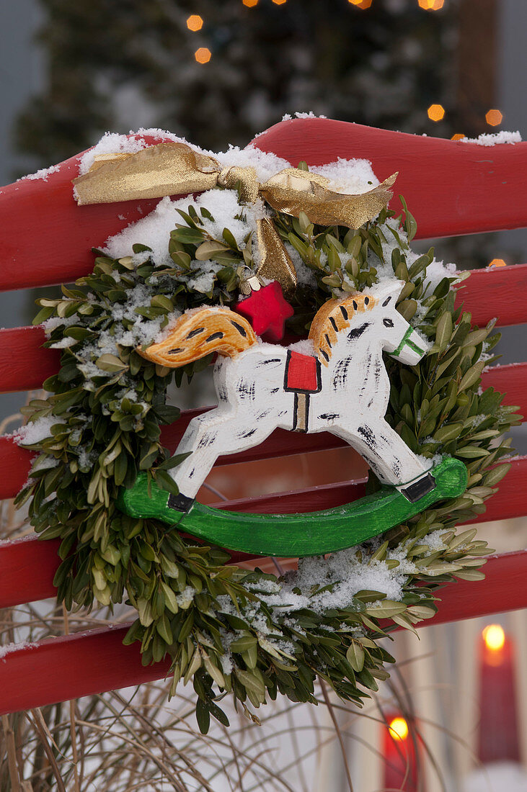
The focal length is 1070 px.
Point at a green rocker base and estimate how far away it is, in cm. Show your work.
Pixel: (295, 525)
Opposite edges: (125, 512), (464, 490)
Apparent size = sqrt((464 - 125)**2 + (512 - 490)**2) = 340 px
True size ~ 22.0 cm
Depth = focal length * true size / apparent size = 1070 * 22.0 / 340 = 69.2 cm
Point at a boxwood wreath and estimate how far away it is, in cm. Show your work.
Pixel: (195, 575)
Opposite edges: (183, 211), (313, 702)
Apparent size = sqrt((313 - 183)**2 + (702 - 211)**2) = 508 px
True size ~ 32.0 cm
Depth = focal length * true size / apparent size = 1070 * 32.0 / 508 = 67.4 cm
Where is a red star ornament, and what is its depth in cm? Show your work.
Pixel: (266, 311)
Opposite edges: (261, 288), (274, 340)
Apparent size = sqrt((274 - 261)**2 + (340 - 288)**2) = 54 px
True size ~ 3.3 cm
Depth = focal length * true size / apparent size = 1070 * 3.3 / 54 = 65.4 cm
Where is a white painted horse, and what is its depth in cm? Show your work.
Pixel: (300, 386)
Opposite edges: (143, 355), (419, 359)
Apparent size = sqrt((419 - 143)**2 + (359 - 355)**2) = 276 px
True size ~ 17.2 cm
Depth = focal length * true size / apparent size = 1070 * 17.2 / 276 = 66.7 cm
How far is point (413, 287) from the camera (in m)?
0.693
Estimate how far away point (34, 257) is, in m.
0.655
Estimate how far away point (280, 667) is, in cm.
67.1
